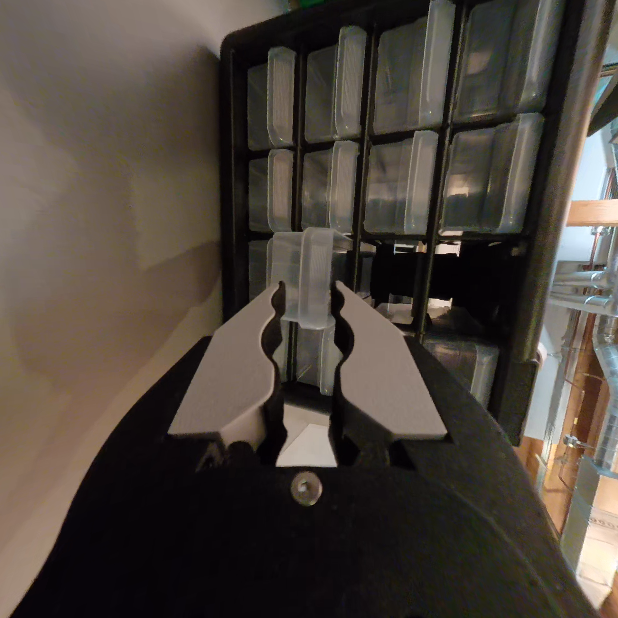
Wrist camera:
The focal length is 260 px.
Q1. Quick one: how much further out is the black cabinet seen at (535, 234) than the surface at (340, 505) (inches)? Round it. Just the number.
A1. 3

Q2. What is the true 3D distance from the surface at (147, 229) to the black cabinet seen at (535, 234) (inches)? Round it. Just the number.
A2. 8

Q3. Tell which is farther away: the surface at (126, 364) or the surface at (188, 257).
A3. surface at (188, 257)

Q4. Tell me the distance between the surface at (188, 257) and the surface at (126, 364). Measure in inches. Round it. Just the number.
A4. 3

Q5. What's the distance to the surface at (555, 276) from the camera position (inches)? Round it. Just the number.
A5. 131

